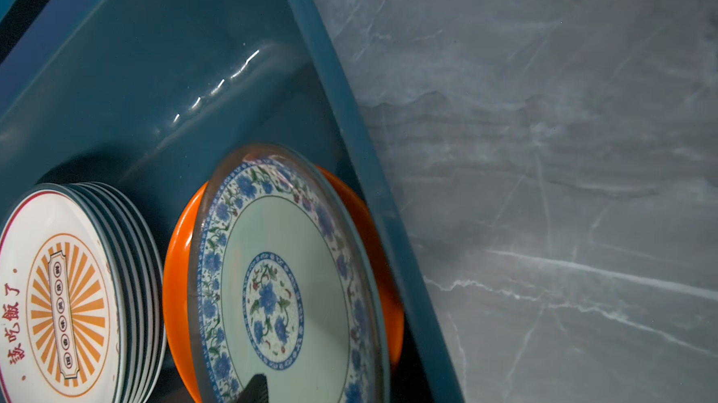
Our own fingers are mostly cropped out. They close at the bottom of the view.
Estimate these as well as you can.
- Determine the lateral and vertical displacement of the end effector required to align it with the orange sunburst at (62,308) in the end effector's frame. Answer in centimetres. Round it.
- 19 centimetres left, 5 centimetres down.
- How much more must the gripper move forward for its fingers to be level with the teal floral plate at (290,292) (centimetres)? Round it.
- 4 centimetres.
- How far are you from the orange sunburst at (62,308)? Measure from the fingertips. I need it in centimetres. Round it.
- 22 centimetres.
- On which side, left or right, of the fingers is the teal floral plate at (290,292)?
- Left.
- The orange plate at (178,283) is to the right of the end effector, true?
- No.
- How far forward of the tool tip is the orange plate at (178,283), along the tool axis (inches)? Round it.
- 3 inches.
